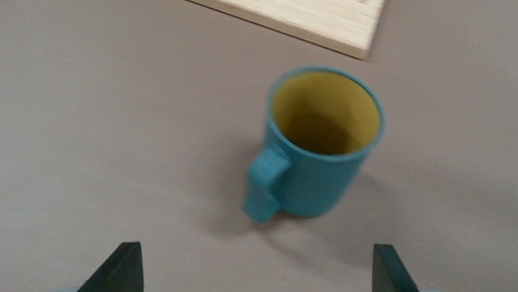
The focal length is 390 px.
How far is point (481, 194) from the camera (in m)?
0.36
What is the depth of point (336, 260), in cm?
30.2
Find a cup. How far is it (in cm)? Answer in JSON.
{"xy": [324, 118], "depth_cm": 31.9}
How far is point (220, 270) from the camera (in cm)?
28.5
